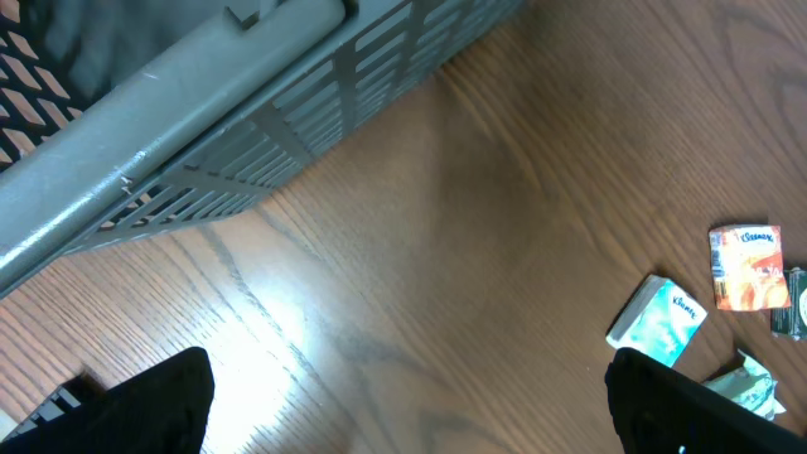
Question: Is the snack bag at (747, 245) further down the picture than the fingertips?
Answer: No

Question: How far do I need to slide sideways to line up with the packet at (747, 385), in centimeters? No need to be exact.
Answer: 30 cm to the right

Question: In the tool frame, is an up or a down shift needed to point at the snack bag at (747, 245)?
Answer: Down

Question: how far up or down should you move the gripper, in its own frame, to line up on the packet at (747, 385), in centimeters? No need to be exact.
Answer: 21 cm down

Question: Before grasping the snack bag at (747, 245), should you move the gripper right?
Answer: Yes

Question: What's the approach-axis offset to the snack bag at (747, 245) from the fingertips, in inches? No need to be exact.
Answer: 9 in

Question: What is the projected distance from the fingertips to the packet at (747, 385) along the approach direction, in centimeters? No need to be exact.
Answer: 19 cm

